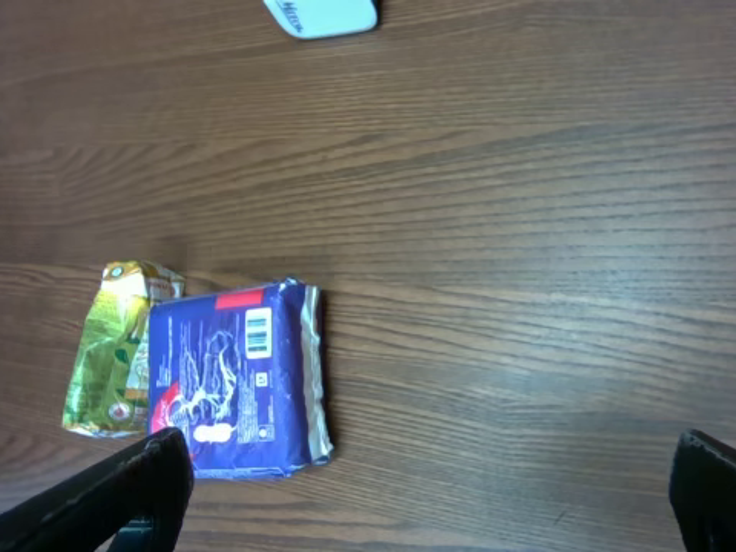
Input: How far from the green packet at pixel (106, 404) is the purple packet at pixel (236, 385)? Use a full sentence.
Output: The green packet at pixel (106, 404) lies at a distance from the purple packet at pixel (236, 385) of about 13.6 cm.
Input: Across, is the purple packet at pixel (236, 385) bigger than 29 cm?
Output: nope
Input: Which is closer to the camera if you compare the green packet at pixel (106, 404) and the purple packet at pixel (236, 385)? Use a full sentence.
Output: The nearer to the camera, of the green packet at pixel (106, 404) and the purple packet at pixel (236, 385), is the purple packet.
